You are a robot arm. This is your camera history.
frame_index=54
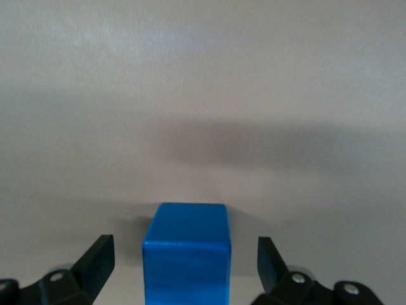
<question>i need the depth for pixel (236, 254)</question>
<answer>18.2 centimetres</answer>
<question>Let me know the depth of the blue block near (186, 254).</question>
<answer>12.9 centimetres</answer>
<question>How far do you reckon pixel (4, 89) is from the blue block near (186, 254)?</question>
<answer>15.5 centimetres</answer>
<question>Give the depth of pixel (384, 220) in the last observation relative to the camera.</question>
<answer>17.3 centimetres</answer>
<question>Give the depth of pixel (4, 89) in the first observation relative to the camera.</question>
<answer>15.7 centimetres</answer>
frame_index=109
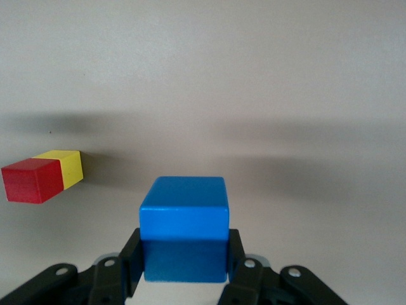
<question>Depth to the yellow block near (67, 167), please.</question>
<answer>36.9 centimetres</answer>
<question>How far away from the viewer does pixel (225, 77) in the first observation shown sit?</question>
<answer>15.3 centimetres</answer>
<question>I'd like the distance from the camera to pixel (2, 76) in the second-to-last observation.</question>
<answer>15.5 centimetres</answer>
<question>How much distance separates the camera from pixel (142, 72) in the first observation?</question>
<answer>15.3 centimetres</answer>
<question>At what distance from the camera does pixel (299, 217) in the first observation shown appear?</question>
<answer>17.4 centimetres</answer>
